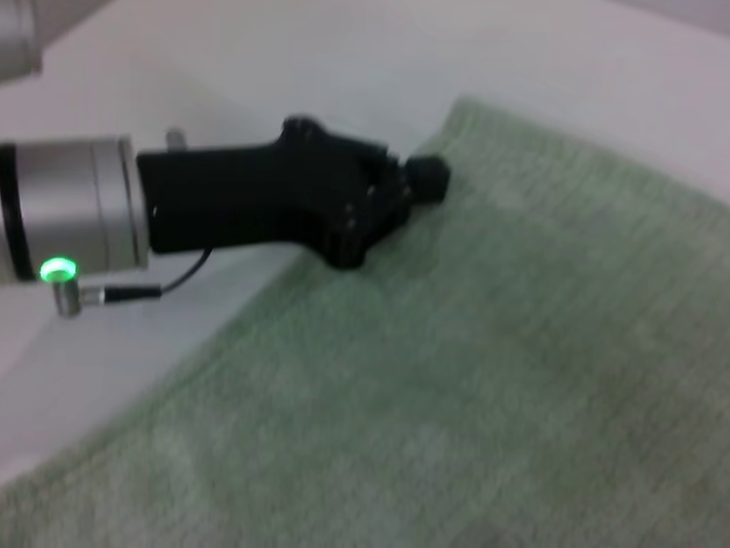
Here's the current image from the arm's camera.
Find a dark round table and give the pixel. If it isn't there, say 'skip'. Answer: skip
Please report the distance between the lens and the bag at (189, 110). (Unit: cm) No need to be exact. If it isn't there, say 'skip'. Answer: skip
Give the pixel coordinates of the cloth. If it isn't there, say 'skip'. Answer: (479, 379)
